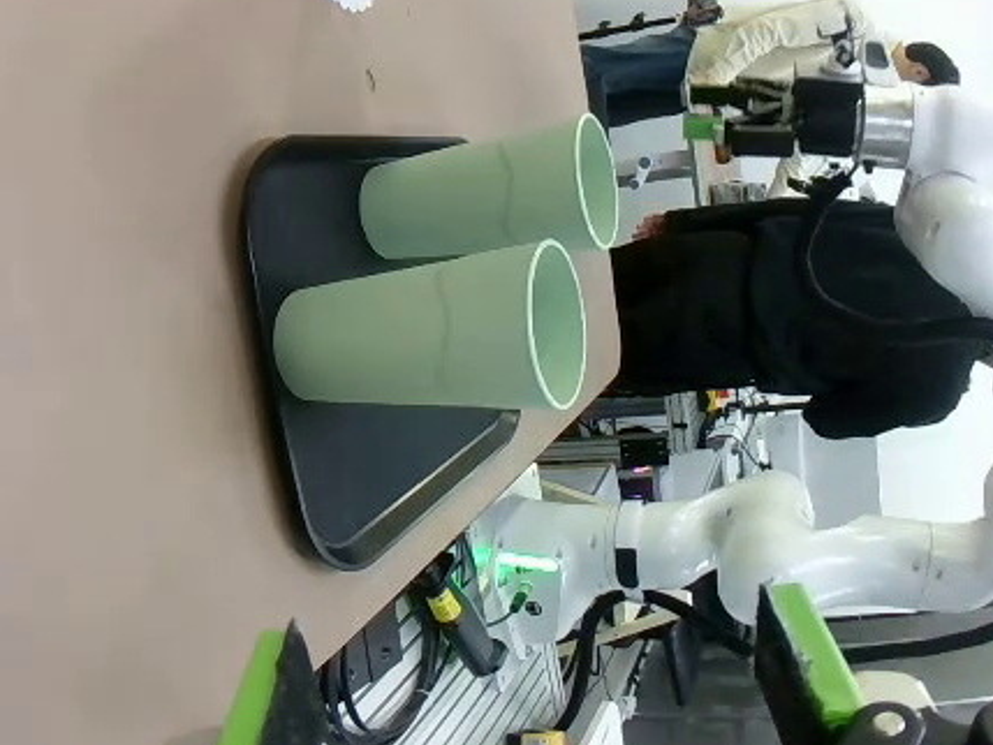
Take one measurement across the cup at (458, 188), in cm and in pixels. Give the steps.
Real size ≈ 16.4 cm
Edges: (361, 193), (615, 180)
Size in pixels = √((615 − 361)² + (193 − 180)²) = 254 px
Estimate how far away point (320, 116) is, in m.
0.531
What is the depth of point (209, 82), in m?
0.414
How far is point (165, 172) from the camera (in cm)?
37.9
